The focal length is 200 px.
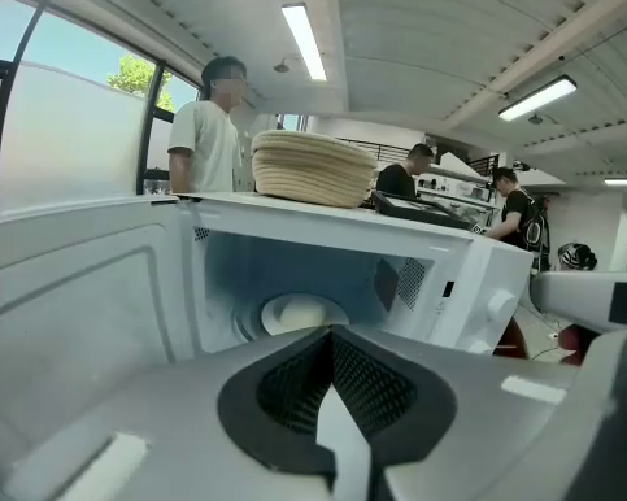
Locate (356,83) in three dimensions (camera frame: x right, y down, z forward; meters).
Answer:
(0.579, -2.409, 2.212)

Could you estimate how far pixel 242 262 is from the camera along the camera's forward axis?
414 mm

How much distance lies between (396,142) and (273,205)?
4.402 m

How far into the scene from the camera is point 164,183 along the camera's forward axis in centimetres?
219.1

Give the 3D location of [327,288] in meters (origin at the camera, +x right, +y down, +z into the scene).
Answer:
(0.032, 0.087, 0.441)

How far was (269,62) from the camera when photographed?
2066 millimetres

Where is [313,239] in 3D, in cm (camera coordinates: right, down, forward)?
(0.0, -1.1, 19.6)

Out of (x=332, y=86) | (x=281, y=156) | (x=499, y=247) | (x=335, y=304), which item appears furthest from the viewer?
(x=332, y=86)

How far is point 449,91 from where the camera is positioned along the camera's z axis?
5.934 ft

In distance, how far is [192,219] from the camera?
19.1 centimetres

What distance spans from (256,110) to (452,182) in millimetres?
3874

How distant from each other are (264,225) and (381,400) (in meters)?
0.170

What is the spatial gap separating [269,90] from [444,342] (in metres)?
4.167

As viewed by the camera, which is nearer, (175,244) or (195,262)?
(175,244)

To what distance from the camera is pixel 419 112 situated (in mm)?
2602

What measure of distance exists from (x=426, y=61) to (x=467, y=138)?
6.621 ft

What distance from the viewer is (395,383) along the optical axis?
0.063 m

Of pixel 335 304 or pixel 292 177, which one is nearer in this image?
pixel 292 177

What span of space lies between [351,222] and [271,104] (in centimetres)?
407.7

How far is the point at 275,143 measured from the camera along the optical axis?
0.241 metres

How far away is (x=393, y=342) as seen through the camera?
81 mm

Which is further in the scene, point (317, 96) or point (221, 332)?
point (317, 96)

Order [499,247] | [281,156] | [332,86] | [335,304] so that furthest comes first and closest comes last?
[332,86] → [335,304] → [281,156] → [499,247]
